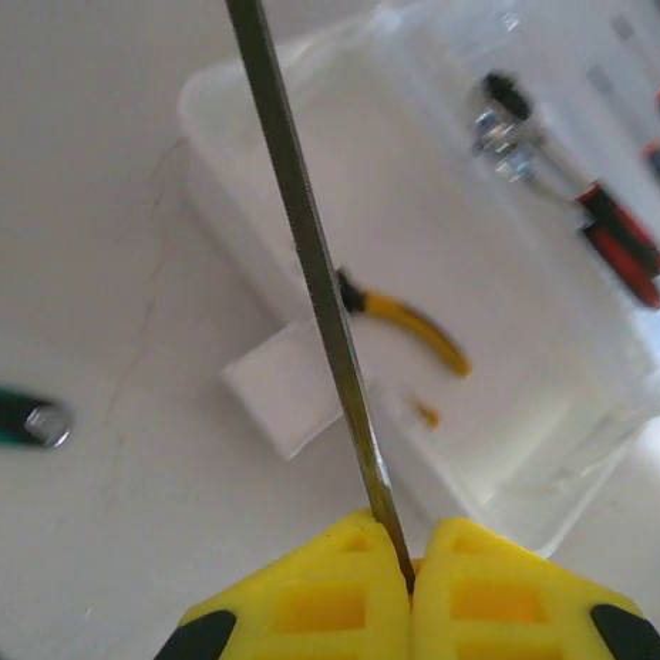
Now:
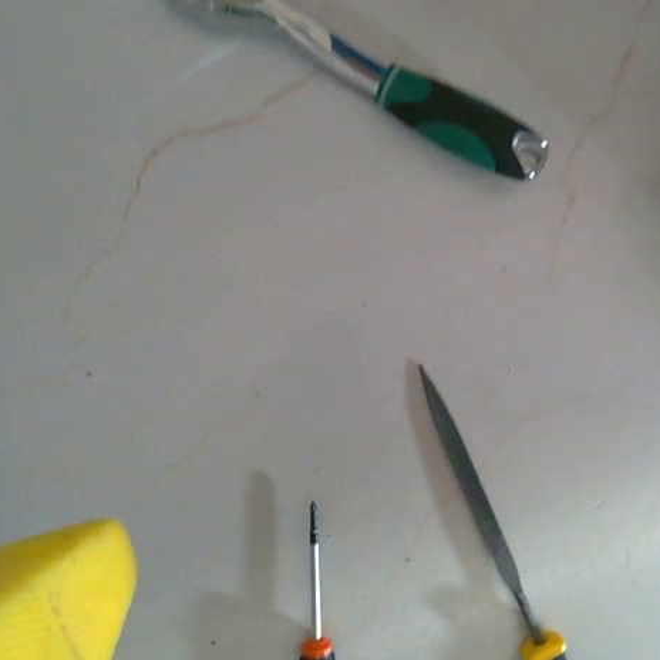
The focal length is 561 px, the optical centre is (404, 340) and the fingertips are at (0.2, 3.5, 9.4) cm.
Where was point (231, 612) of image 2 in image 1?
out of view
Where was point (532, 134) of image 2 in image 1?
[54, 406]
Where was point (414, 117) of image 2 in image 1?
out of view
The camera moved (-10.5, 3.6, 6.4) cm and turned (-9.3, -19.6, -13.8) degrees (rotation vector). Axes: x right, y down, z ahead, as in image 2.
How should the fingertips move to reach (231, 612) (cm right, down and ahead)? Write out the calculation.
In image 1: out of view, so can't triangulate
Depth ≈ 20.0 cm
Right of the camera ≈ -6.3 cm
Down from the camera ≈ 9.8 cm
From the fingertips = (right, down, depth) - fingertips = (-6.3, 9.8, 20.0) - (0.2, 3.5, 9.4) = (-6.5, 6.3, 10.6) cm
Would closing now pinch that exact spot? no
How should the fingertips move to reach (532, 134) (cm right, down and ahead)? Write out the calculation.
In image 1: (54, 406)
Lens distortion: small
With the camera's turn undone = (54, 406) rotated by (9.3, 19.6, 13.8) degrees = (284, 259)
Disparity in x = 284 - 532 = -248 px
Pixels from centre = 284 - 404 = -120 px
Depth = (focal length * move right - pixels from centre * move ahead) / disparity = (561 * (-10.5) - (-120) * 6.4) / (-248) = (-5890.5 - (-768)) / (-248) = -5122.5 / (-248) = 20.7 cm
Right of the camera = (x - centre x) * depth / focal length = (532 - 404) * 20.7 / 561 = 4.7 cm
Down from the camera = (y - centre y) * depth / focal length = (134 - 340) * 20.7 / 561 = -7.6 cm
From the fingertips = (right, down, depth) - fingertips = (4.7, -7.6, 20.7) - (0.2, 3.5, 9.4) = (4.5, -11.1, 11.3) cm
Would closing now pinch that exact spot? no
